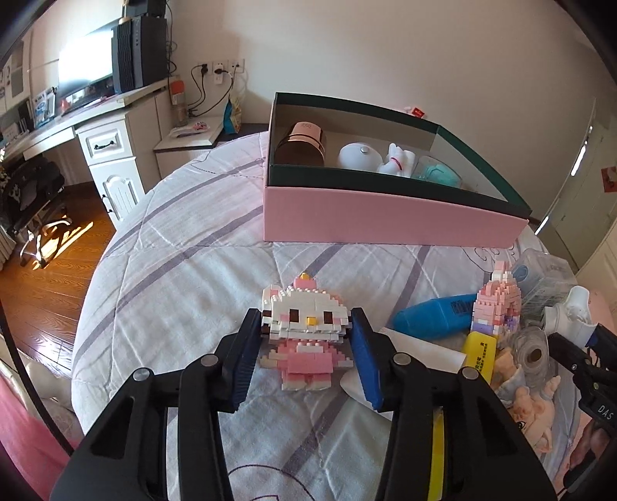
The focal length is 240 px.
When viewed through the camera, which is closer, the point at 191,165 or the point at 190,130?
the point at 191,165

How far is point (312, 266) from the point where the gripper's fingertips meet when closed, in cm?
3.7

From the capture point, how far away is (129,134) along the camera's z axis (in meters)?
0.645

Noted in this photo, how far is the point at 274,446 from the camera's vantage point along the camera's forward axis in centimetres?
8.0

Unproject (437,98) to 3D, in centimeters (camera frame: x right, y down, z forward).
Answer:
(83.6, -96.7, 106.3)

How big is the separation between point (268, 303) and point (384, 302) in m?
0.075

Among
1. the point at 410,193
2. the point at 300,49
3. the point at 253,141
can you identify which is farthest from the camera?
the point at 300,49

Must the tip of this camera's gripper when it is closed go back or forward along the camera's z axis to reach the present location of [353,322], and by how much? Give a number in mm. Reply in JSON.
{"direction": "back", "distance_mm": 26}

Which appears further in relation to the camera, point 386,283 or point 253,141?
point 253,141

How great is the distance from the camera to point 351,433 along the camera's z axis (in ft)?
0.288

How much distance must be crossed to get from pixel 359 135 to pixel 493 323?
319mm

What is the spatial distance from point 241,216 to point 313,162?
7.5 cm

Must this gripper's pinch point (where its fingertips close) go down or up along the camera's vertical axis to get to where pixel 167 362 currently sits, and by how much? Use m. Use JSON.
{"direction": "down", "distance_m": 0.021}

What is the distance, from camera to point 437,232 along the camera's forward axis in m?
0.175

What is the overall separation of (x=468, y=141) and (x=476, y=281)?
5.711ft

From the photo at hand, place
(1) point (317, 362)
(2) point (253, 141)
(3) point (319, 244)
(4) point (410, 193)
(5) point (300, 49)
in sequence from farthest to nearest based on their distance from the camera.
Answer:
(5) point (300, 49) > (2) point (253, 141) > (3) point (319, 244) > (4) point (410, 193) > (1) point (317, 362)

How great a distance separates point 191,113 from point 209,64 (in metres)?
0.301

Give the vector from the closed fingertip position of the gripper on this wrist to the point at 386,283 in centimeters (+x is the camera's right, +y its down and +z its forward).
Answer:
(5.7, -1.5, 2.3)

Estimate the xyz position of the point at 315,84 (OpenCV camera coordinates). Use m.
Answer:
(0.068, -0.904, 1.040)

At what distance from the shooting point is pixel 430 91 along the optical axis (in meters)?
1.033

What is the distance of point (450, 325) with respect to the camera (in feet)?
0.399

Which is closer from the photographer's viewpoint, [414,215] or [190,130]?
[414,215]

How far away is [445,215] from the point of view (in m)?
0.161

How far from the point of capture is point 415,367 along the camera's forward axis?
0.068 m

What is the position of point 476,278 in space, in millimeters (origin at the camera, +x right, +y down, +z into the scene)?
(153, 22, 168)

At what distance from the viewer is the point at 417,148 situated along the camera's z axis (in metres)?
0.346

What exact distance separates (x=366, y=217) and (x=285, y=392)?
11.9 centimetres
